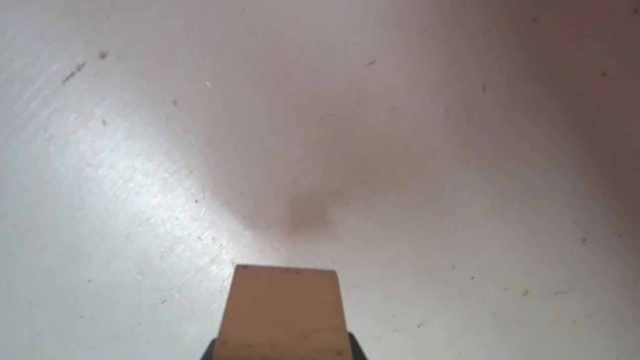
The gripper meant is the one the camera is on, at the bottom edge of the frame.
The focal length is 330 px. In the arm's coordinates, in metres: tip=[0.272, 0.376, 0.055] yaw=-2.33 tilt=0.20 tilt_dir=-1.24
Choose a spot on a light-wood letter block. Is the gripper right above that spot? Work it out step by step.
Light-wood letter block: at (282, 329)
Going straight down, the gripper lands at: (288, 353)
Gap right in the picture: about -0.003 m
Gap up in the picture: about 0.021 m
Picture right, in the arm's axes = (cos(yaw), sin(yaw)) = (cos(-2.33), sin(-2.33)) = (-0.688, -0.725)
Picture up, in the arm's axes = (-sin(yaw), cos(yaw)) = (0.725, -0.688)
Move = gap right * picture right + gap up * picture up = -0.003 * (-0.688, -0.725) + 0.021 * (0.725, -0.688) = (0.017, -0.012) m
Target = tip + move = (0.272, 0.376) + (0.017, -0.012) = (0.289, 0.364) m
Distance to move = sqrt(0.017^2 + (-0.012)^2) = 0.021 m
Lined up (within 0.02 m)? 0.021 >= 0.02, so no
